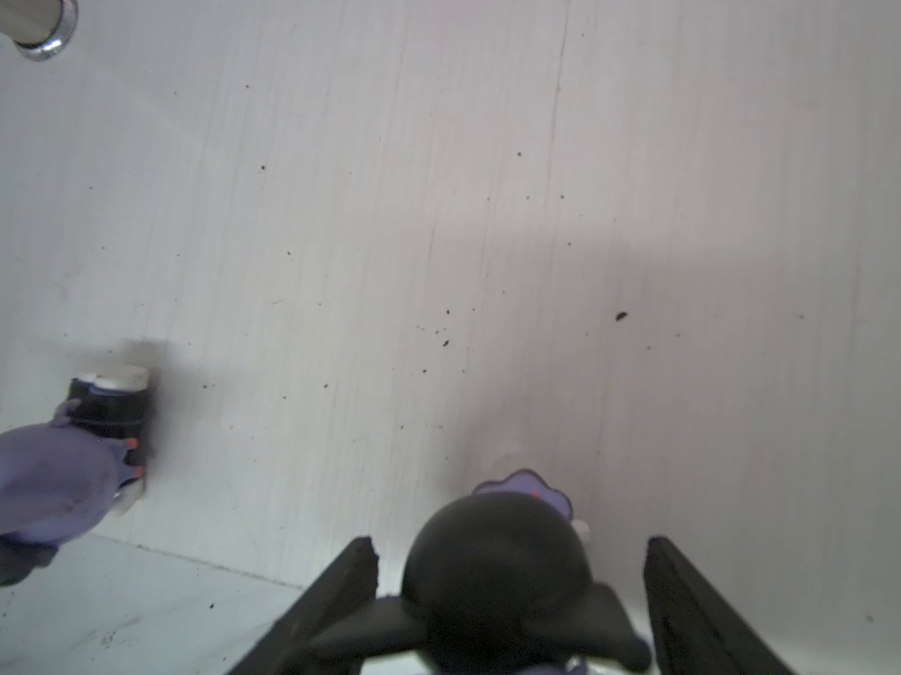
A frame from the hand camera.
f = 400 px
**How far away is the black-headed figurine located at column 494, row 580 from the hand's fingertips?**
29 mm.

